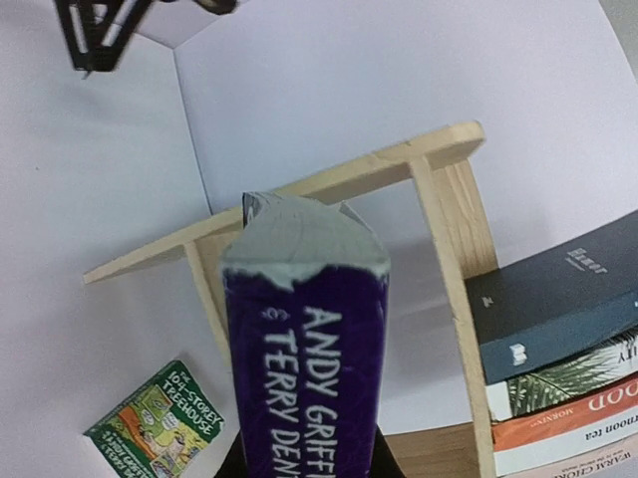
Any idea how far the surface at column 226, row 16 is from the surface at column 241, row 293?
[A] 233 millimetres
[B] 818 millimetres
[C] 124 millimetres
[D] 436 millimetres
[B] 818 millimetres
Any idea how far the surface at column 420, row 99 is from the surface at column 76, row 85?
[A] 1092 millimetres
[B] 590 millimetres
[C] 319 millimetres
[B] 590 millimetres
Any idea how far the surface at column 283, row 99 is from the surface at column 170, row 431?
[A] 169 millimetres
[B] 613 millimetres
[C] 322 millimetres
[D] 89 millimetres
[B] 613 millimetres
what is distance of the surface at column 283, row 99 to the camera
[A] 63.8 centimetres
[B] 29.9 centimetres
[A] 63.8 centimetres
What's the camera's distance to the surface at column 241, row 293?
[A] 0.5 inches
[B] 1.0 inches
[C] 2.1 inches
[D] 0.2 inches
[C] 2.1 inches
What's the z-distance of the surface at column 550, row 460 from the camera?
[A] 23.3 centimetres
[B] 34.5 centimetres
[A] 23.3 centimetres
